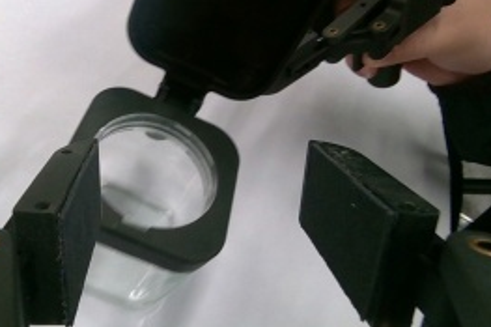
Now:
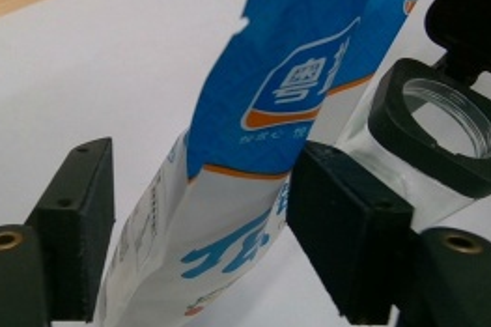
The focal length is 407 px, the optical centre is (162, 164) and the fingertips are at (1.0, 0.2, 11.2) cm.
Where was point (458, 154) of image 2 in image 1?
[152, 227]
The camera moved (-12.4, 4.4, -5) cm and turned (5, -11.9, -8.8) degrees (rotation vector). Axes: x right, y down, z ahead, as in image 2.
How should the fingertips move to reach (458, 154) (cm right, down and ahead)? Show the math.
Match in image 1: (152, 227)
Lens distortion: small
Corrected for the turn = (152, 227) rotated by (-5, 11.9, 8.8) degrees = (225, 269)
Parallax in x = 225 - 458 = -233 px
Pixels from centre = 225 - 162 = 63 px
Depth = (focal length * move right - pixels from centre * move ahead) / parallax = (407 * (-12.4) - 63 * (-5)) / (-233) = (-5046.8 - (-315)) / (-233) = -4731.8 / (-233) = 20.3 cm
Right of the camera = (x - centre x) * depth / focal length = (458 - 162) * 20.3 / 407 = 14.8 cm
Down from the camera = (y - centre y) * depth / focal length = (154 - 164) * 20.3 / 407 = -0.5 cm
From the fingertips = (right, down, depth) - fingertips = (14.8, -0.5, 20.3) - (1.0, 0.2, 11.2) = (13.8, -0.7, 9.1) cm
Is that point where the fingertips would close? no
